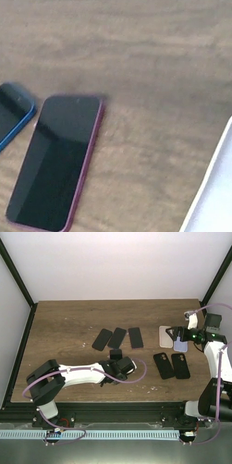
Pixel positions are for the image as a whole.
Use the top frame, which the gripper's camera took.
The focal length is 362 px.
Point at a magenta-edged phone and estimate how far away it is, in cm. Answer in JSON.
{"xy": [56, 163], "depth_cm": 35.9}
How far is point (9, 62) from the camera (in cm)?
47.3
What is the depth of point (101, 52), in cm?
41.5
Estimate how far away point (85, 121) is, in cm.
36.6
